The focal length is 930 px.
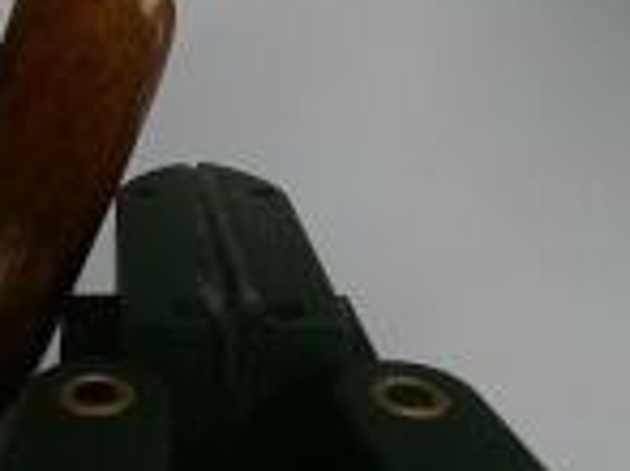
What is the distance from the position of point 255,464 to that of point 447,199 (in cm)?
12.1

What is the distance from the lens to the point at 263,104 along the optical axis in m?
0.19

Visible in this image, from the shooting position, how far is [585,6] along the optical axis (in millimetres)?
229

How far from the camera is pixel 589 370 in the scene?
19.0cm

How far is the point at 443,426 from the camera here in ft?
0.24

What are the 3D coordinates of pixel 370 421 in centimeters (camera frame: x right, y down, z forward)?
(0.4, 1.4, 7.3)

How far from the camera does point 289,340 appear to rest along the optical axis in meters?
0.08

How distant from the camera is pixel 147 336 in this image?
7.9 cm

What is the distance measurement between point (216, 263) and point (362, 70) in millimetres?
120

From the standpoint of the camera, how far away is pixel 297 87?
197 mm

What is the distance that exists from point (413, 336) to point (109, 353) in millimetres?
103

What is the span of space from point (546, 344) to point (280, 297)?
4.51 inches

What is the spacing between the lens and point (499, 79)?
0.21 m

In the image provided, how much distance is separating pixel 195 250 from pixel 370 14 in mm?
130

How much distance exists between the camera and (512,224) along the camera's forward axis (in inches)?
7.80

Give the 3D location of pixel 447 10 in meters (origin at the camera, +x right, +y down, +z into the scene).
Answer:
(0.029, -0.051, 0.217)

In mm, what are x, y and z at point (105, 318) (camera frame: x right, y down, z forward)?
(-20, 8, 87)

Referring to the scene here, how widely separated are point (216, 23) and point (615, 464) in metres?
0.11
